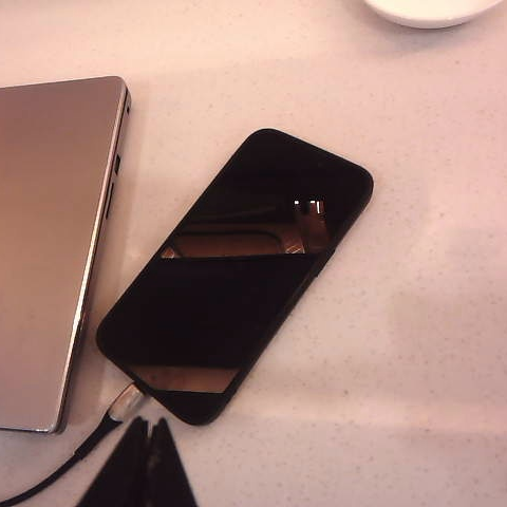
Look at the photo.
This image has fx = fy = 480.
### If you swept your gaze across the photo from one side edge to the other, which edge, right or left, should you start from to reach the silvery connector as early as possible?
left

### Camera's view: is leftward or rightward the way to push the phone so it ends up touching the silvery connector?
leftward

